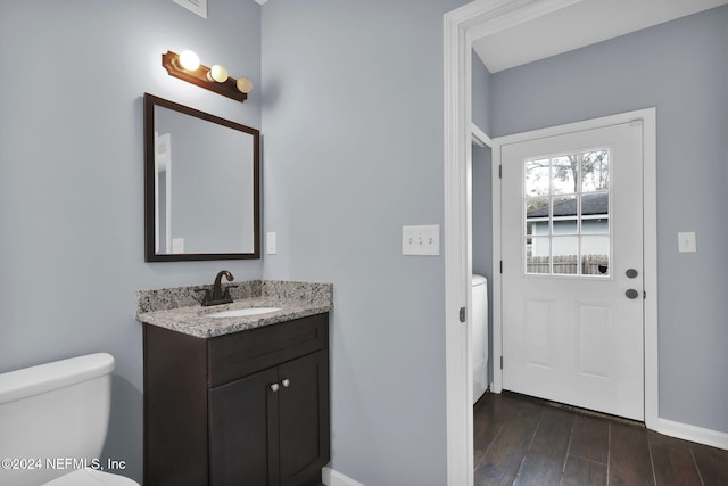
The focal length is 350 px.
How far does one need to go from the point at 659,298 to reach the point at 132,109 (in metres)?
3.02

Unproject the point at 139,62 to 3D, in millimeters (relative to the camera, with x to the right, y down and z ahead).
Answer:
(-960, -773, 1496)

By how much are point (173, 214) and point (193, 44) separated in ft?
2.75

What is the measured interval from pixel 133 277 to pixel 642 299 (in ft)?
9.35

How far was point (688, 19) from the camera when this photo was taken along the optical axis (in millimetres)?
2084

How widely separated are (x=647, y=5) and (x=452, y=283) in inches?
83.1

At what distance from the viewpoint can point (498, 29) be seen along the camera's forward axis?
1.36 metres

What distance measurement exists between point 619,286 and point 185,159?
8.86 feet

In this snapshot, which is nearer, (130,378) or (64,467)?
(64,467)

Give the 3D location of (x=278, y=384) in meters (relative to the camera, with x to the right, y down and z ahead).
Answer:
(-0.34, 0.56, 1.40)

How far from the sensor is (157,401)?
4.62 ft

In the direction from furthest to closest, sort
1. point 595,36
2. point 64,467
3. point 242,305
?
point 595,36
point 242,305
point 64,467

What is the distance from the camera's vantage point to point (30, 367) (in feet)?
3.93

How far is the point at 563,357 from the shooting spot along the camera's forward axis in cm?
250

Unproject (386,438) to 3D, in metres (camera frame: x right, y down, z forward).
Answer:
(0.10, 0.85, 1.52)

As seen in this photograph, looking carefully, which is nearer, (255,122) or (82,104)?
(82,104)

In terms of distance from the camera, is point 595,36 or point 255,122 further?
point 595,36

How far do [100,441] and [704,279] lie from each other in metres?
3.03

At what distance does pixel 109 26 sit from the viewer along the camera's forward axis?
1.41 meters

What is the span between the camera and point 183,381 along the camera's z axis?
1282mm

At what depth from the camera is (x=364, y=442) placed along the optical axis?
158cm

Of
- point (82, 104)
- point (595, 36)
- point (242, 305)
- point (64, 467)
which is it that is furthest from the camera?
point (595, 36)

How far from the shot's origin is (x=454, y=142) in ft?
4.50
